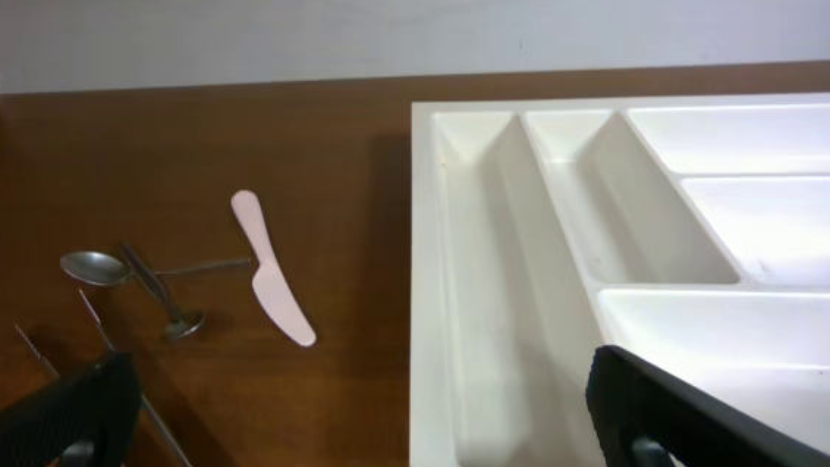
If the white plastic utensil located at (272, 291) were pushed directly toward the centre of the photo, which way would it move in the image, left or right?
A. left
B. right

B

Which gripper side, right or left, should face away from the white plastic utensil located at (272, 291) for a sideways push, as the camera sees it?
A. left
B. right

B

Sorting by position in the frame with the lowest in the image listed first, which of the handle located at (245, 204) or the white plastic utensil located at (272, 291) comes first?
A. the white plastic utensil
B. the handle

A

